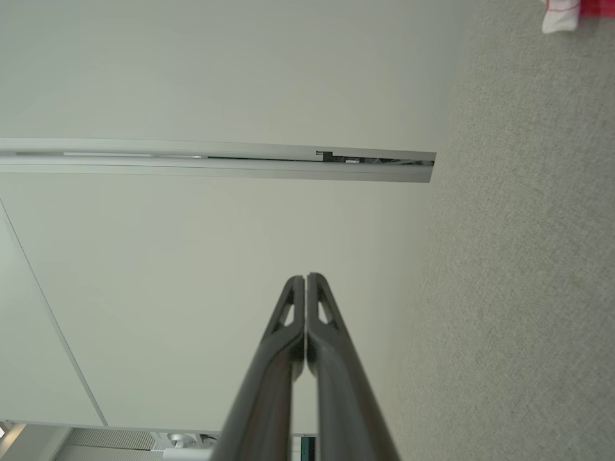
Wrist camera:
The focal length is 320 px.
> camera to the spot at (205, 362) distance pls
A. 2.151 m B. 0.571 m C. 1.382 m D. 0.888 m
D
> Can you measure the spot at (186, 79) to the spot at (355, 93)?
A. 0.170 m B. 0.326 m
B
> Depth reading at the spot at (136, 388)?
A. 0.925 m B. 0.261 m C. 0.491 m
A
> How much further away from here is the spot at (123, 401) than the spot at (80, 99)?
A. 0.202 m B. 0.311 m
B
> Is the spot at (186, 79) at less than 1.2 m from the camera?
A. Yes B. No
A
